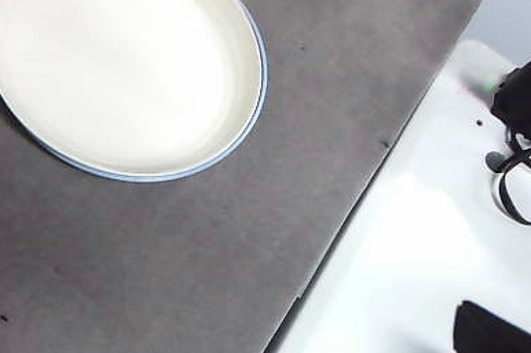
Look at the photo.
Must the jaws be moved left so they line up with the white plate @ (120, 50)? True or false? True.
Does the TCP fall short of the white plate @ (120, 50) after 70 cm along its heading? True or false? False.
